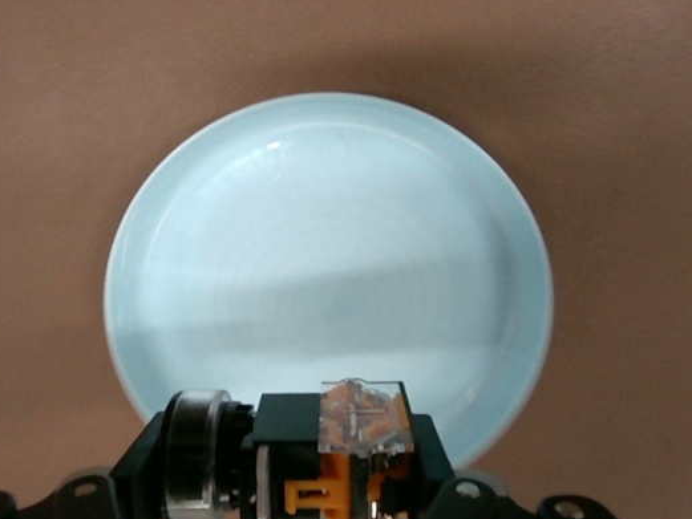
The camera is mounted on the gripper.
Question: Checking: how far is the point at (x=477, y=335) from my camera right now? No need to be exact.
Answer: Approximately 23 centimeters.

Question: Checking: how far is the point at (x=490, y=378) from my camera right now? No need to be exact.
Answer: Approximately 23 centimeters.

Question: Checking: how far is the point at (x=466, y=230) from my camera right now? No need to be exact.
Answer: Approximately 22 centimeters.

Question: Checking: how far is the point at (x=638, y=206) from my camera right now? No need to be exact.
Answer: Approximately 22 centimeters.

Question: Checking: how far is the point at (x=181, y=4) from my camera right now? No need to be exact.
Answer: Approximately 19 centimeters.

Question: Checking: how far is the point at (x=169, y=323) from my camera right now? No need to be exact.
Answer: Approximately 22 centimeters.

